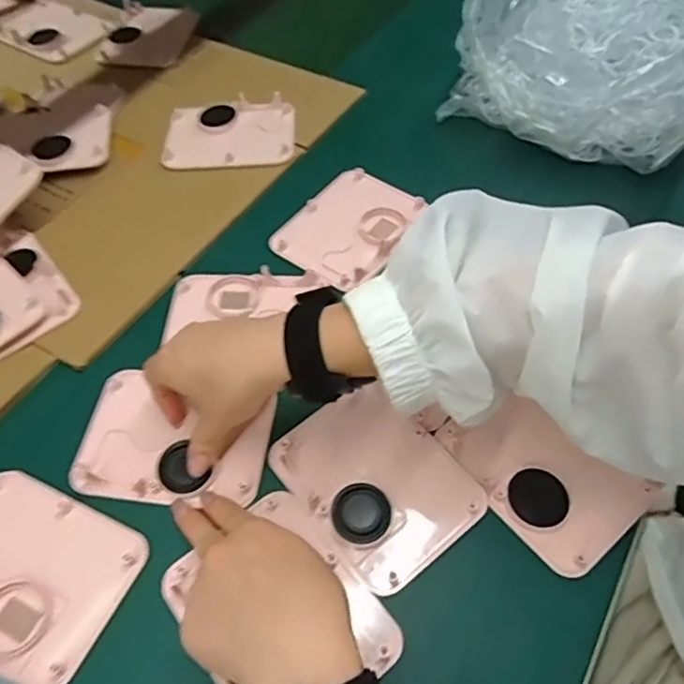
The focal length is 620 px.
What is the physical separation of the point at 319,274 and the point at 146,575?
263 mm

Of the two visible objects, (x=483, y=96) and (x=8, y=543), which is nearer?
(x=8, y=543)

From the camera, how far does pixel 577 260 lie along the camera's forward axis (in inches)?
11.91

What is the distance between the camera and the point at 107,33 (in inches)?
29.15

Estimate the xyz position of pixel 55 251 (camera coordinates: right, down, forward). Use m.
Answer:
(-0.245, -0.077, 0.525)

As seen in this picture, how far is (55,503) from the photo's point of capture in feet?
1.329

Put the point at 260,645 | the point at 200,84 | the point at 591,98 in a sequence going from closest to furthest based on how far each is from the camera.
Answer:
the point at 260,645 < the point at 591,98 < the point at 200,84

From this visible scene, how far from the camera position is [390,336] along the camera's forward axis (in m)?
0.317

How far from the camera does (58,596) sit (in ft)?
1.222

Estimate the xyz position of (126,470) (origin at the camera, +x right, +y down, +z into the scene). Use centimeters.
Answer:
(-14.5, 8.7, 41.6)

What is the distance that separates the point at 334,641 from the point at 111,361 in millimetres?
286

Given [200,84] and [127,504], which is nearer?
[127,504]

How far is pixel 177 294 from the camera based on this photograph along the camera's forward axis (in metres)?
0.498

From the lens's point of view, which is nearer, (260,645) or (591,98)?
(260,645)

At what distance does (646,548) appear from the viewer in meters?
0.501

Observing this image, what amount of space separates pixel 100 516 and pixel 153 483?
0.126 ft

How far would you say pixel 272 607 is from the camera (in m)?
0.282

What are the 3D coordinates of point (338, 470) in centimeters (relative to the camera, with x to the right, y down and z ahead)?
(-0.2, 8.7, 41.5)

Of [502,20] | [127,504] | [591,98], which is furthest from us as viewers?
[502,20]

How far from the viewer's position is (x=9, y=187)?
51.0 cm

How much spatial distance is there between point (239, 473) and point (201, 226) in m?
0.247

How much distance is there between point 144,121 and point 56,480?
1.291ft

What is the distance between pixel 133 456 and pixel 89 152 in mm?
321
